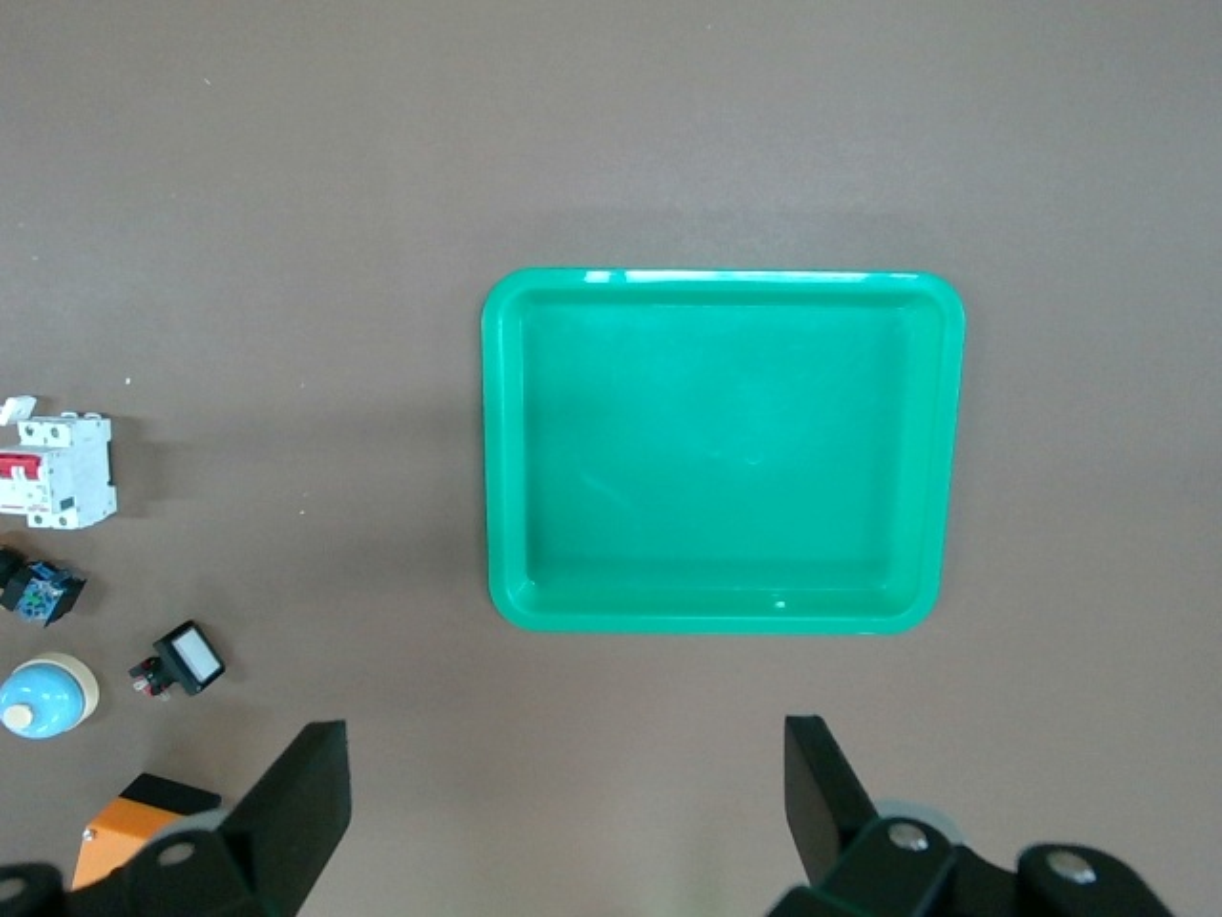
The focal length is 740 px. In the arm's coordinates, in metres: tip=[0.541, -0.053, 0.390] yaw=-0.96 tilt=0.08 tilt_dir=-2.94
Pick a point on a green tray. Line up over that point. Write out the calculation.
Green tray: pixel (718, 447)
Going straight down, the gripper lands at: (612, 441)
Offset right in the image ≈ 0.078 m
Offset up in the image ≈ -0.006 m
Image right, in the arm's axes = (cos(yaw), sin(yaw)) = (cos(-0.96), sin(-0.96)) = (0.574, -0.819)
Image up, in the arm's axes = (-sin(yaw), cos(yaw)) = (0.819, 0.574)
Move = offset right · image right + offset up · image up = 0.078 · (0.574, -0.819) + (-0.006) · (0.819, 0.574) = (0.040, -0.067) m
Goal = tip + move = (0.541, -0.053) + (0.040, -0.067) = (0.581, -0.120) m
Length of the move = √(0.040² + (-0.067)²) = 0.078 m
Already lined up (within 0.02 m)? 0.078 ≥ 0.02, so no
